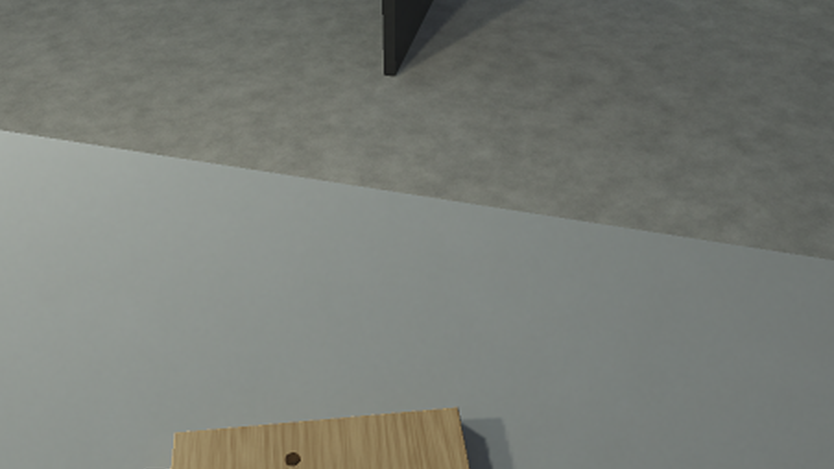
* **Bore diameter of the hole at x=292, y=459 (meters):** 0.006
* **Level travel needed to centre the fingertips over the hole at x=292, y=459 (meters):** 0.082
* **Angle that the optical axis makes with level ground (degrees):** 42
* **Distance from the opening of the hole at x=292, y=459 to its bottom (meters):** 0.006
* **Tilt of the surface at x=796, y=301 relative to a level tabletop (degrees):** 0
